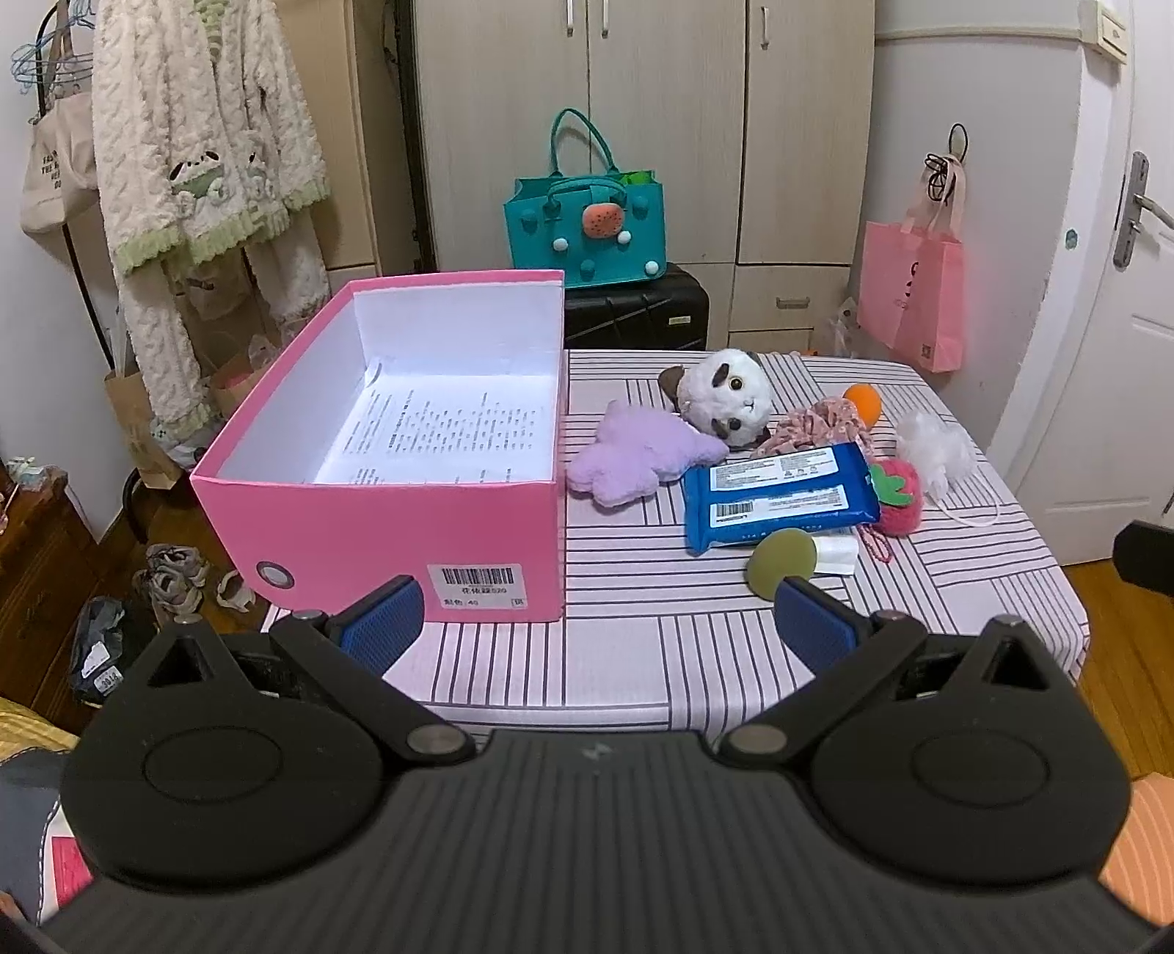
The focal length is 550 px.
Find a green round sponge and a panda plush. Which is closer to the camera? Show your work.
Green round sponge: at (784, 555), depth ≈ 30.7 cm
Panda plush: at (723, 395), depth ≈ 39.8 cm
Compare the depths: 30.7 < 39.8
Closer to the camera: green round sponge
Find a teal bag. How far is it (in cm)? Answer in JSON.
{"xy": [588, 227], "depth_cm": 92.7}
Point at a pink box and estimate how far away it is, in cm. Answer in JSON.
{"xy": [397, 442], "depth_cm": 43.7}
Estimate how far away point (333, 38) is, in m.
0.844
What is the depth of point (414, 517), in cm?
24.7
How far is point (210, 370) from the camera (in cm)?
113.6
